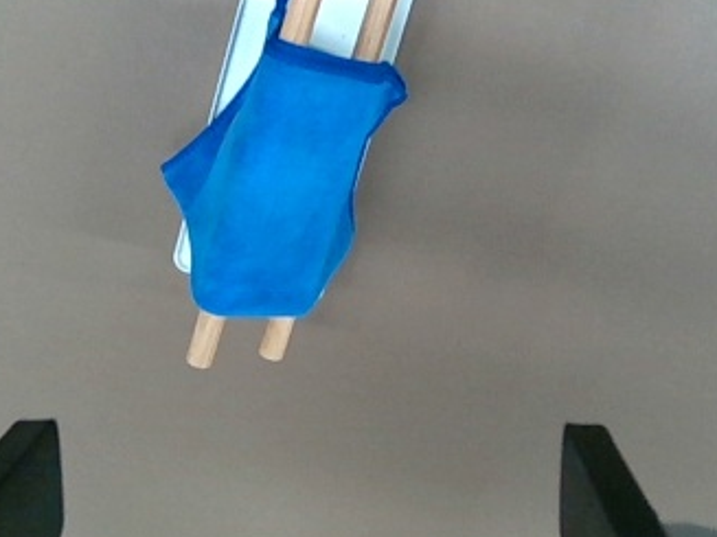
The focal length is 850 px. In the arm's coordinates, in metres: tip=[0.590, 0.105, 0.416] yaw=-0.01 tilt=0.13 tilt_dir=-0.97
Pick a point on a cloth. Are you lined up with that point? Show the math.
Cloth: at (262, 187)
Going straight down, the gripper lands at: (301, 165)
Error right in the image ≈ -0.021 m
Error up in the image ≈ -0.009 m
Image right, in the arm's axes = (cos(yaw), sin(yaw)) = (cos(-0.01), sin(-0.01)) = (1.000, -0.010)
Image up, in the arm's axes = (-sin(yaw), cos(yaw)) = (0.010, 1.000)
Move = error right × image right + error up × image up = -0.021 × (1.000, -0.010) + (-0.009) × (0.010, 1.000) = (-0.021, -0.009) m
Target = tip + move = (0.590, 0.105) + (-0.021, -0.009) = (0.569, 0.096) m
Distance to move = √((-0.021)² + (-0.009)²) = 0.023 m
Lined up (within 0.02 m)? 0.023 ≥ 0.02, so no
